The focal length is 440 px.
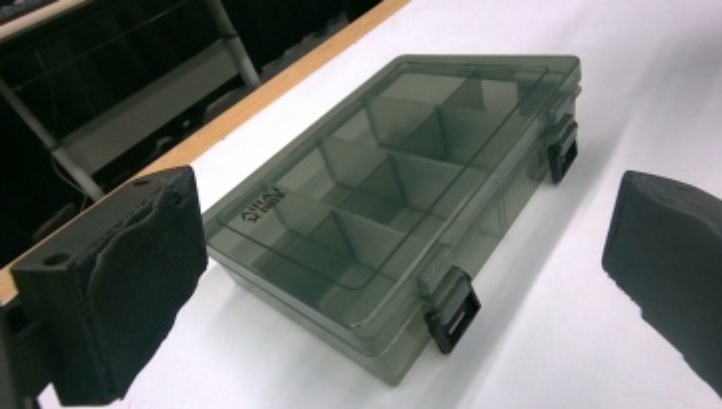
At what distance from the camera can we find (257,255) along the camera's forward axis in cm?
20.0

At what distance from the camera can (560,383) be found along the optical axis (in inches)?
6.45

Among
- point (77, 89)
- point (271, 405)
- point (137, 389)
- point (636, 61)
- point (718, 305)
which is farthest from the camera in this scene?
point (77, 89)

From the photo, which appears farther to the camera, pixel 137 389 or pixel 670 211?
pixel 137 389

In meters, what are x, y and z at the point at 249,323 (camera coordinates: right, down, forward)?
(-0.060, 0.064, 0.235)

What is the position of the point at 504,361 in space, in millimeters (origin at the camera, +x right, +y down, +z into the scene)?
(59, 65, 177)

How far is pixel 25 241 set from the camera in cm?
136.4

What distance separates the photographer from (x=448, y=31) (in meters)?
0.458

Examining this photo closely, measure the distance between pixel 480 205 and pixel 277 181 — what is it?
127 millimetres

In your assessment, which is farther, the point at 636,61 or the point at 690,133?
the point at 636,61

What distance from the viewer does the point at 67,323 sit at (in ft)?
0.206

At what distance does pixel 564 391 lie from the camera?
16.1 centimetres

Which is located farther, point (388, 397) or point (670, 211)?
point (388, 397)

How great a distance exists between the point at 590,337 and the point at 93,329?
0.175 meters

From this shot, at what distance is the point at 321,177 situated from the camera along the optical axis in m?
0.290

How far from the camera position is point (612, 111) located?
0.909 feet

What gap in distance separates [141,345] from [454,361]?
0.460 feet

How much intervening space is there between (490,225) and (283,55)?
2260mm

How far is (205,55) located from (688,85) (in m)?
1.734

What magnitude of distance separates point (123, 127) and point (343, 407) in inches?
64.76

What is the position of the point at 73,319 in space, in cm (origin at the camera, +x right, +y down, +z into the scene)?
(-4.1, 1.7, 6.3)

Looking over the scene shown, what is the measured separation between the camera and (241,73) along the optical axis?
1.791 meters

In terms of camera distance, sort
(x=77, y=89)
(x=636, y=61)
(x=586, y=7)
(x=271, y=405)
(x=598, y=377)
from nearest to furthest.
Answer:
(x=598, y=377), (x=271, y=405), (x=636, y=61), (x=586, y=7), (x=77, y=89)
